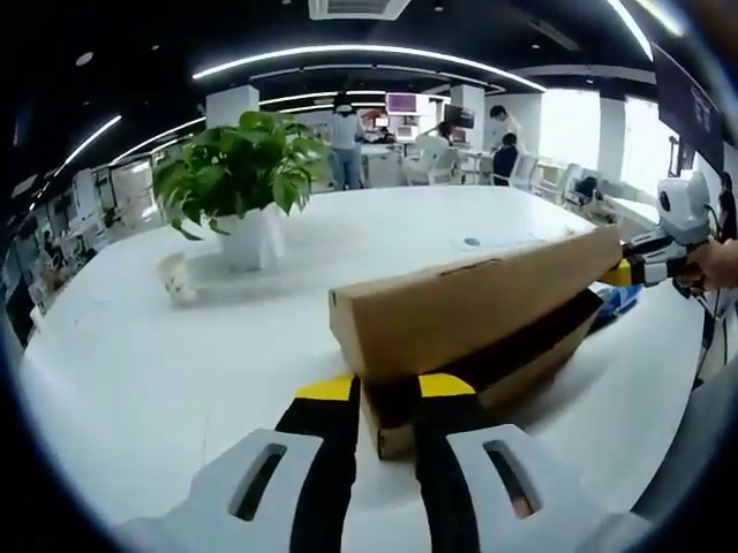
Query: depth check: point x=352, y=133 vs point x=262, y=84, which is farther
Reply in plain English.
Result: Of point x=352, y=133 and point x=262, y=84, the one with the larger depth is point x=262, y=84.
Query: Give me the depth of point x=384, y=173. Answer in cm. Reply in plain English.
Result: Along the camera's viewing axis, point x=384, y=173 is 304 cm out.
Query: Can you tell how far point x=390, y=267 is from the camera (cm)? Reply in plain English.
Result: The z-distance from the camera to point x=390, y=267 is 45 cm.
Query: Depth reading at point x=249, y=86 (cm)? Reply in plain English.
Result: Point x=249, y=86 is at a depth of 360 cm.
